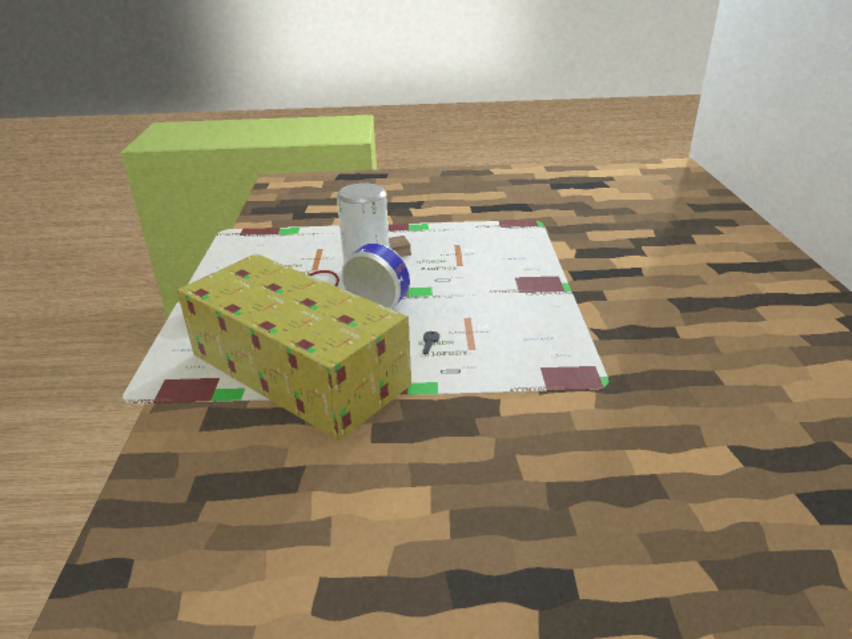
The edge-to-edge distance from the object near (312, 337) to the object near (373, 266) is 3.0 inches.
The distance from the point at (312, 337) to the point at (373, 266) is 7.5 inches.
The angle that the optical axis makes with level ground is 32 deg.
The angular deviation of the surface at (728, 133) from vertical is 0 deg.
